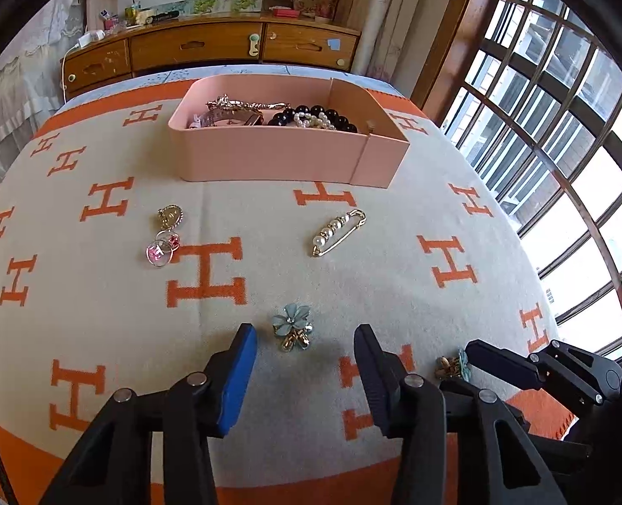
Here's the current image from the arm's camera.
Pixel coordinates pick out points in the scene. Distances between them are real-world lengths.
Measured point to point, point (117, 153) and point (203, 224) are 145 mm apart.
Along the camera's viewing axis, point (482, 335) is 151 mm out.
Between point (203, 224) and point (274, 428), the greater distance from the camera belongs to point (203, 224).
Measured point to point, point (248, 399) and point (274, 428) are 19 mm apart.
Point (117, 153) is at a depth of 186 mm.
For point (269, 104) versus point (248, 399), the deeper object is point (269, 104).
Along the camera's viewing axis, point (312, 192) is 193 mm out.
